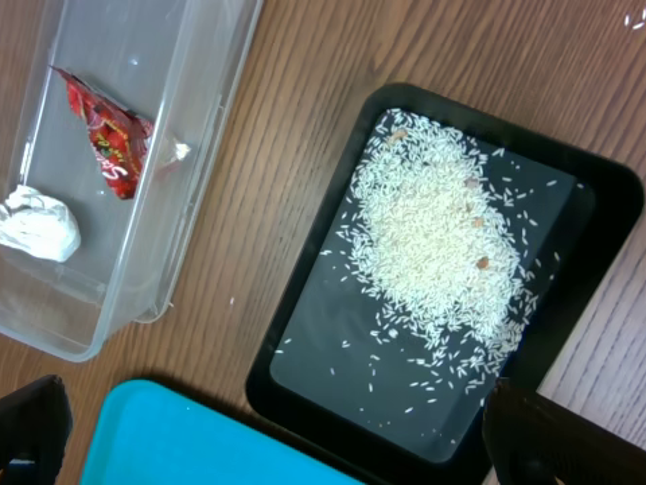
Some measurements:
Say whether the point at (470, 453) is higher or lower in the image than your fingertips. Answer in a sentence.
The point at (470, 453) is lower in the image.
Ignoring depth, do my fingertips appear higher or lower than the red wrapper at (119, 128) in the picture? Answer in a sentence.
The fingertips are lower in the picture.
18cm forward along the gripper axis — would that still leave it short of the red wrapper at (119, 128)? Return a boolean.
True
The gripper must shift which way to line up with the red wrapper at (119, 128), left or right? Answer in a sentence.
Relative to my fingers, the red wrapper at (119, 128) is on my left.
